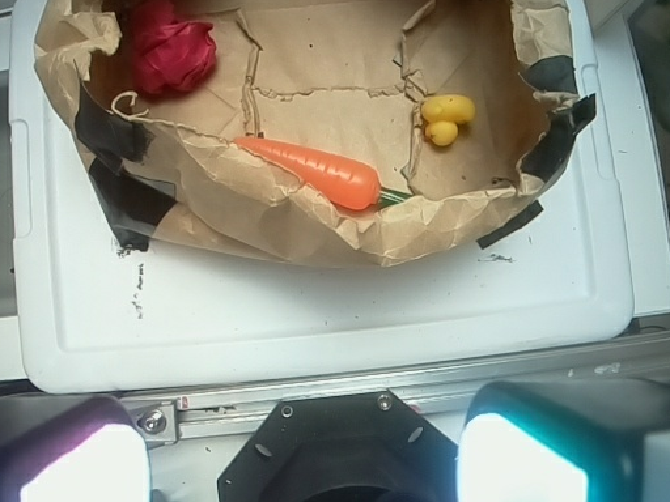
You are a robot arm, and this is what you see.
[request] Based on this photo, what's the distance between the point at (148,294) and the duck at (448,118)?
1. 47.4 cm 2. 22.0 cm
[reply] 2. 22.0 cm
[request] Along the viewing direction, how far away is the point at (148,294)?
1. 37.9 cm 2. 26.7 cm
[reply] 2. 26.7 cm
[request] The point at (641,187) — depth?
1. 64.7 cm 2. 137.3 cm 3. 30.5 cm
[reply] 3. 30.5 cm
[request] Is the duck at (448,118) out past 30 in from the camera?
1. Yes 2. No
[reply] 2. No
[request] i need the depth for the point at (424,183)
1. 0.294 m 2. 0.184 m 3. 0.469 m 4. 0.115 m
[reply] 1. 0.294 m
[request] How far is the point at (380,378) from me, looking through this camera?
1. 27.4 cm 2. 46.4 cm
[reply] 1. 27.4 cm
